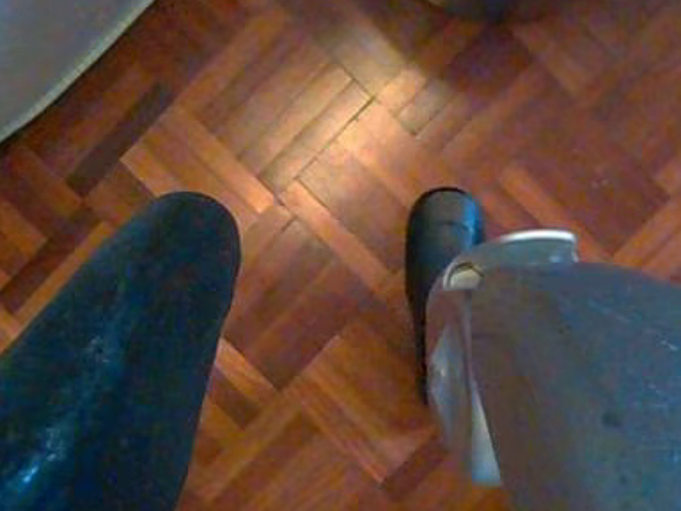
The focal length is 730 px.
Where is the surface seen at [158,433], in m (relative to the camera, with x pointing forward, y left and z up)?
(0.075, 0.018, -0.018)

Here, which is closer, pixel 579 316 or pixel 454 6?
pixel 579 316

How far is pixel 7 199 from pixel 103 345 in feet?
2.061

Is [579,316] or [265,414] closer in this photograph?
[579,316]

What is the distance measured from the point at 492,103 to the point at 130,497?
572 mm

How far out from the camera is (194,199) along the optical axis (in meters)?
0.100

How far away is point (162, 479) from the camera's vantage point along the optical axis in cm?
7.7

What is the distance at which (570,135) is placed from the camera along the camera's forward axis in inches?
23.47

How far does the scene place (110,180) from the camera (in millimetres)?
631

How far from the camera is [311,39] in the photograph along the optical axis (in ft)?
2.001

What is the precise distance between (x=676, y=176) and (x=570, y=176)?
93mm

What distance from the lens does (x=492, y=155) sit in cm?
60.5

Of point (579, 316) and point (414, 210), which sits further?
point (414, 210)

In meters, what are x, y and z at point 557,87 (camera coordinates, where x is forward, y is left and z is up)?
(0.594, -0.188, 0.144)

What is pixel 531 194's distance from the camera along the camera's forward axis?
0.604 m

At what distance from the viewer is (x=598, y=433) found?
0.415 ft

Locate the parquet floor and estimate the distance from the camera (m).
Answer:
(380, 135), 0.612 m

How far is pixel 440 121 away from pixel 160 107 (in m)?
0.241
